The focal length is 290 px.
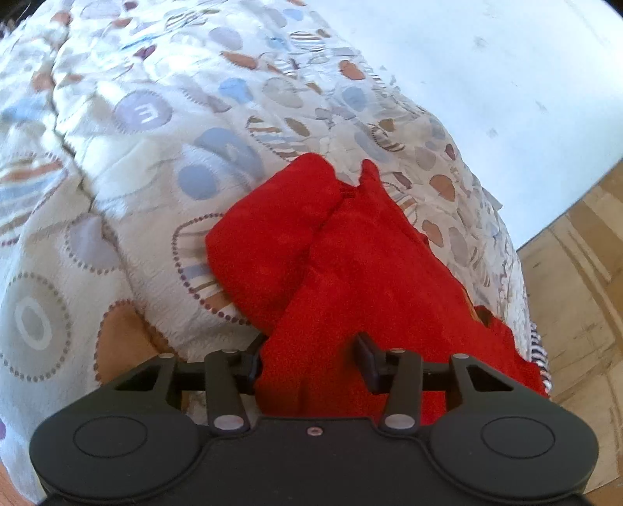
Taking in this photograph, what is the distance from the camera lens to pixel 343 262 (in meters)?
0.176

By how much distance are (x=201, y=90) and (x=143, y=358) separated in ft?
0.938

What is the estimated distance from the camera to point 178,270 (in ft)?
0.479

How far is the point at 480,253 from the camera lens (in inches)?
20.50

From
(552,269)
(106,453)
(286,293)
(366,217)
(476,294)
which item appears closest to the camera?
(106,453)

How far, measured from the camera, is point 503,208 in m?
1.306

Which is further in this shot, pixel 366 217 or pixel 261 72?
pixel 261 72

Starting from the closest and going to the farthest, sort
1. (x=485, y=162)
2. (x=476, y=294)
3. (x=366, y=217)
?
1. (x=366, y=217)
2. (x=476, y=294)
3. (x=485, y=162)

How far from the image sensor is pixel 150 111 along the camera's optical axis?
20.3cm

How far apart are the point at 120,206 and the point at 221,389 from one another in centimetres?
13.8

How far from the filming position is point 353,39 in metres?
1.106

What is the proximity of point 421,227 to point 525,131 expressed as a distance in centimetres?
128.3

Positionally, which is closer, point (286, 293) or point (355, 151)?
point (286, 293)

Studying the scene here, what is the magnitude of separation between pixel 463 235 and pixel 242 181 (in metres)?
0.426

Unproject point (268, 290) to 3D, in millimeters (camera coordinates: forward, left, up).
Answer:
(158, 25, -12)

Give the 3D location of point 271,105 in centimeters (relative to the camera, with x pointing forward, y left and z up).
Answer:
(32.5, 5.5, 20.6)

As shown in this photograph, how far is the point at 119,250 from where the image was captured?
132 mm

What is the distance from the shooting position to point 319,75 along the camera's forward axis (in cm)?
45.8

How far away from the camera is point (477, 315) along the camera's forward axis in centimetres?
35.8

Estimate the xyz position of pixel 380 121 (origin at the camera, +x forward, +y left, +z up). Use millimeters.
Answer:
(508, -128, 288)

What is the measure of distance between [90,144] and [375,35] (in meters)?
1.463

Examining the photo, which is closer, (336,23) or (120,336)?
(120,336)

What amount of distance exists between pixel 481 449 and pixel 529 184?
64.74 inches
